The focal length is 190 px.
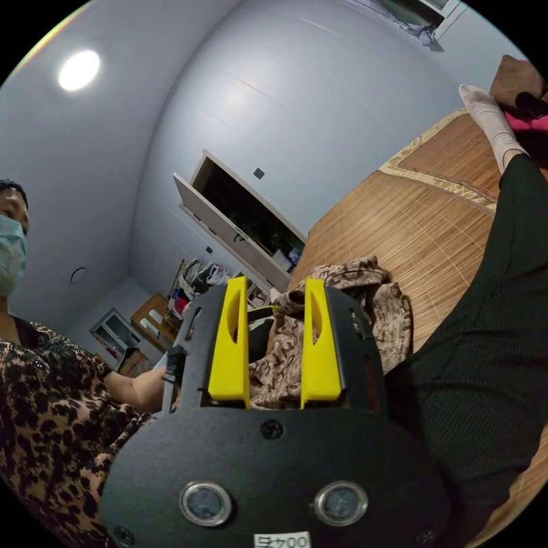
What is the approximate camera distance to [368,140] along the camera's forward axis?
150.4 cm

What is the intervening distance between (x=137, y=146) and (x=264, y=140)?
2176 mm

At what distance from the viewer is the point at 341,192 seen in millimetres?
1945

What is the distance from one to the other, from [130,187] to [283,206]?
9.691ft

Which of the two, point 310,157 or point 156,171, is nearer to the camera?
point 310,157

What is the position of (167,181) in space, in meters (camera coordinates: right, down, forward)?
(-1.776, -1.567, 2.732)

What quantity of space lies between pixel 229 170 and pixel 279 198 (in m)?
0.77

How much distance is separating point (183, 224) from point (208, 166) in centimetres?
118.3

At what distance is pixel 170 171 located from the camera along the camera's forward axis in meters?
2.59

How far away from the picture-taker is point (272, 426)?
1.77 inches

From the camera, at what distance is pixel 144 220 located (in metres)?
3.44

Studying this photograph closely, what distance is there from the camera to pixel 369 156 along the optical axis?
1599 mm

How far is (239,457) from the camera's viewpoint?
3.6cm

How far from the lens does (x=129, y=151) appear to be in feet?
7.14

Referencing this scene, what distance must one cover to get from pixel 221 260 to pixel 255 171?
65.09 inches

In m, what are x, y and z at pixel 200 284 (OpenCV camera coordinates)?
(-1.276, 0.166, 3.148)

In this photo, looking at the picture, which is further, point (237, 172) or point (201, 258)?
point (201, 258)

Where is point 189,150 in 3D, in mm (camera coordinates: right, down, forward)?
(-1203, -1792, 2285)

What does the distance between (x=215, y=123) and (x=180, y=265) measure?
2814 millimetres

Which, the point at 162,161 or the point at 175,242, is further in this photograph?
the point at 175,242

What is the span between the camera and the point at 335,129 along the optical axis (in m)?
1.58
